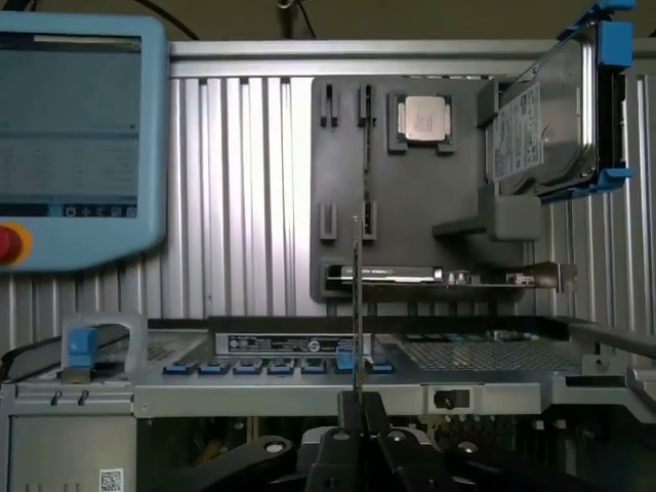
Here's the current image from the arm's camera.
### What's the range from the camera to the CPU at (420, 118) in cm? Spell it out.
thirty-eight centimetres

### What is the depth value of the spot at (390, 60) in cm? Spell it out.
forty centimetres

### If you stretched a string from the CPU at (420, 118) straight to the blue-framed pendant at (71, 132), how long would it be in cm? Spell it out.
thirty-two centimetres

